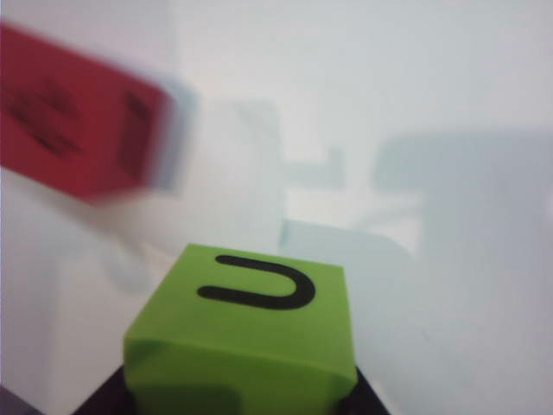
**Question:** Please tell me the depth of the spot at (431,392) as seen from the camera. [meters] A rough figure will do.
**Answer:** 0.19 meters

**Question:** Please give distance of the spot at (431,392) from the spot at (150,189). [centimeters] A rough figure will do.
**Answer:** 17 centimeters

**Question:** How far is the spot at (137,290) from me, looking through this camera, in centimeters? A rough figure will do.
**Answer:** 20 centimeters

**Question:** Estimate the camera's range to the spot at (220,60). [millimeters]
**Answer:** 175 millimeters

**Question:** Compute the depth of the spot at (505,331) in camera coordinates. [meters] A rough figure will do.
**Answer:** 0.18 meters

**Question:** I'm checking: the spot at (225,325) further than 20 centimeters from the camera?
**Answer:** no

